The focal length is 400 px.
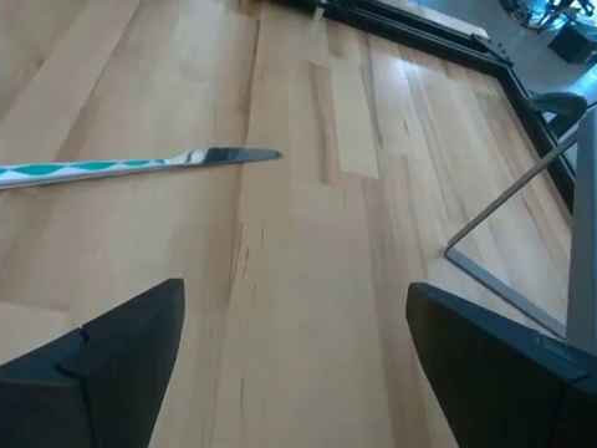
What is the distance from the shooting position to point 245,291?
27.2 cm

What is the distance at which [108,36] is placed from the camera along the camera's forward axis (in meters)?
0.38

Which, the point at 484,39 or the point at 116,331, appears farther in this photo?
the point at 484,39

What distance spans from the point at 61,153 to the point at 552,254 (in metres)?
0.46

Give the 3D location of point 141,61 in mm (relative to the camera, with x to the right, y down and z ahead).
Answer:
(-152, -156, 377)

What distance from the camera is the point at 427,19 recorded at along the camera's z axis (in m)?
0.65

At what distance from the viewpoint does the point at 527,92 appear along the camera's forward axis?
61.2cm

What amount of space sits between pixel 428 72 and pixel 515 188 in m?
0.34

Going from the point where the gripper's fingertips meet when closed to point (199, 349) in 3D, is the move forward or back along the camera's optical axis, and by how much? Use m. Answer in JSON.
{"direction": "forward", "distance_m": 0.128}

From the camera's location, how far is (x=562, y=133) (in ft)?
2.03

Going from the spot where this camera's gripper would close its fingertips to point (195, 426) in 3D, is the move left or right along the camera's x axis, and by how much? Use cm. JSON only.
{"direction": "left", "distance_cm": 5.7}

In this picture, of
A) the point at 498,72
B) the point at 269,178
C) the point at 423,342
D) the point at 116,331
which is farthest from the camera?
the point at 498,72

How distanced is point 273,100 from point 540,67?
382.1cm

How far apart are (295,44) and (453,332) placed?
0.48 m

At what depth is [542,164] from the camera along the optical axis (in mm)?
287

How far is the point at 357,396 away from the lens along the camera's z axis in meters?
0.26

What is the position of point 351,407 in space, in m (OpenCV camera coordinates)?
(0.032, 0.114, 0.252)

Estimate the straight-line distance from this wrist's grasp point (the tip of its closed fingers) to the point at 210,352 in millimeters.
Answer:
152

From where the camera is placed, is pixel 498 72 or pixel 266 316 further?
pixel 498 72

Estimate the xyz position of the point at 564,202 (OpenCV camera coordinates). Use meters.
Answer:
(0.312, -0.026, 0.500)

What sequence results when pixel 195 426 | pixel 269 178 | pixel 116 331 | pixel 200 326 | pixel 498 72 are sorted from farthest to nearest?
pixel 498 72 > pixel 269 178 > pixel 200 326 > pixel 195 426 > pixel 116 331

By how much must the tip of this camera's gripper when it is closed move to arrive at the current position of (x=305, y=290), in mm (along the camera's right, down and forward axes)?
(3, 28, 181)

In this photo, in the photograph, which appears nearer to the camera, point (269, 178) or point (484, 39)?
point (269, 178)

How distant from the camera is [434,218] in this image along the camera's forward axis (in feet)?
1.29

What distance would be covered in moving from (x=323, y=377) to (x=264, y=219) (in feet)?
0.41

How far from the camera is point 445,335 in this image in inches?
3.53

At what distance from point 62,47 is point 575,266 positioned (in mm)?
412
